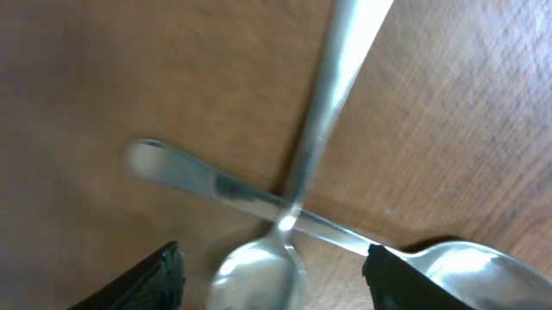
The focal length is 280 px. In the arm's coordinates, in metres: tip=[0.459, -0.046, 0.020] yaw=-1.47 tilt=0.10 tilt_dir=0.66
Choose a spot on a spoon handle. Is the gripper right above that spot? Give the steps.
Spoon handle: at (359, 14)
Where the gripper would land: (276, 213)
Error right in the image ~ 0.026 m
Error up in the image ~ 0.078 m
Image right, in the arm's axes = (cos(yaw), sin(yaw)) = (cos(-1.47), sin(-1.47)) = (0.101, -0.995)
Image up, in the arm's axes = (-sin(yaw), cos(yaw)) = (0.995, 0.101)
Move = error right * image right + error up * image up = 0.026 * (0.101, -0.995) + 0.078 * (0.995, 0.101) = (0.080, -0.018) m
Target = tip + move = (0.459, -0.046) + (0.080, -0.018) = (0.539, -0.064) m
Length of the move = sqrt(0.080**2 + (-0.018)**2) = 0.082 m
Lined up (within 0.02 m)? 0.082 >= 0.02, so no
